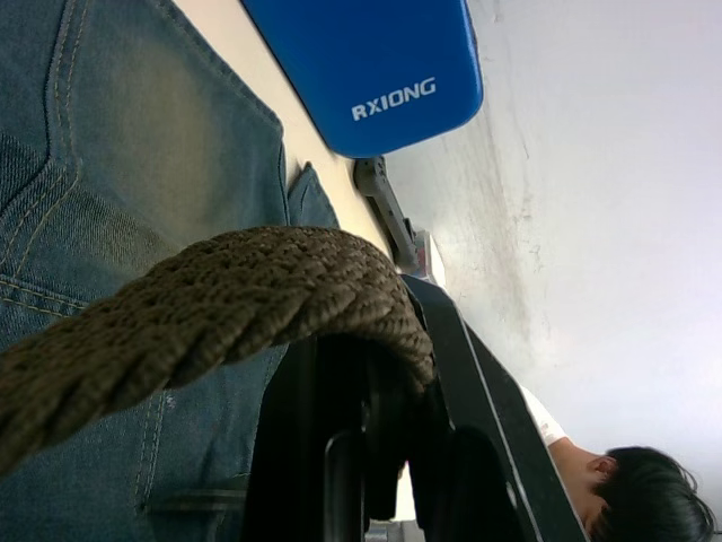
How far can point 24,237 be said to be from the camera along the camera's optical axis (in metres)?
0.167

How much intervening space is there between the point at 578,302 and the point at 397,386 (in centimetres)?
97.1

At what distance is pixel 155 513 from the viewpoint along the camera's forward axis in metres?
0.194

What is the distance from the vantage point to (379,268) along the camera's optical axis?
6.3 centimetres

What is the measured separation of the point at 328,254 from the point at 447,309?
2.4 centimetres

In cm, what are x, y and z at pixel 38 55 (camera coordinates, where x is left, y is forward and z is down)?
(13.5, 18.5, -9.0)

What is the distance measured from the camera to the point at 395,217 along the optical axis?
1.914 ft

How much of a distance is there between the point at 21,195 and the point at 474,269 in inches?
31.20

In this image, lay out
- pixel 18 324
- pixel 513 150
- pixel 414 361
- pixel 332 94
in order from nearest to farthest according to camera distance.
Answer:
pixel 414 361 → pixel 18 324 → pixel 332 94 → pixel 513 150

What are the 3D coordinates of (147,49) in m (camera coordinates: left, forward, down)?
(0.121, 0.251, -0.126)

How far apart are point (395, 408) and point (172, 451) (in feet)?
0.613

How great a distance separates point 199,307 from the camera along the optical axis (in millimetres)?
54

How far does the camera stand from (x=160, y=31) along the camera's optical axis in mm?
264

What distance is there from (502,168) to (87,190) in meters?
0.631

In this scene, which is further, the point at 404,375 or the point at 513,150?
the point at 513,150

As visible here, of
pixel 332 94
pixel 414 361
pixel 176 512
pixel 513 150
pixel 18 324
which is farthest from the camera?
pixel 513 150

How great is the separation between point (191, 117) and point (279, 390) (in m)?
0.266

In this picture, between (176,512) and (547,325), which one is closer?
(176,512)

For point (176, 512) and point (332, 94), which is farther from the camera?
point (332, 94)

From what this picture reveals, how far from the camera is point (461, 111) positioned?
45.2 centimetres

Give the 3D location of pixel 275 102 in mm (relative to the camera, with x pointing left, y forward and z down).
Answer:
(74, 391, -147)

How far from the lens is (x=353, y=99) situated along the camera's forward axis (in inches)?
17.60

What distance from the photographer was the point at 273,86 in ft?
1.277
